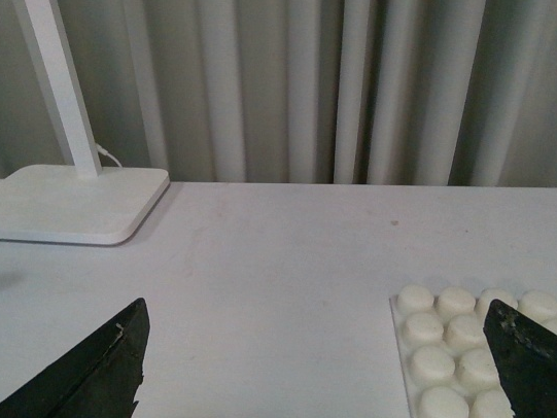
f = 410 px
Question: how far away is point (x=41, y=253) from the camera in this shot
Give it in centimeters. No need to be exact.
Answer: 42

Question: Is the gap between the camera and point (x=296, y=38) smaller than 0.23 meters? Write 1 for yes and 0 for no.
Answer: 0

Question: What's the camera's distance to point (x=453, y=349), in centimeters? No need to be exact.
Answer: 31

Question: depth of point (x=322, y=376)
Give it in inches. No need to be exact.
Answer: 11

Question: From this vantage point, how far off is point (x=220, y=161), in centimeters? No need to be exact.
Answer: 59

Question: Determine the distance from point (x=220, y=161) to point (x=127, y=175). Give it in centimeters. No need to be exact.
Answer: 13

